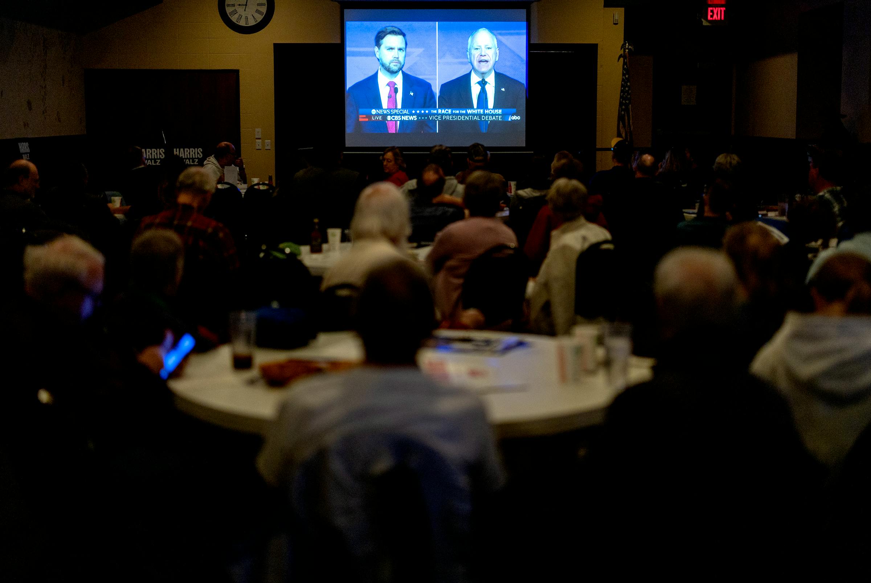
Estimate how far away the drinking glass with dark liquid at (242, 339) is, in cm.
258.8
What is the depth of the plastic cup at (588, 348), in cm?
255.7
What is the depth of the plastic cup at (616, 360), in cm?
244.5
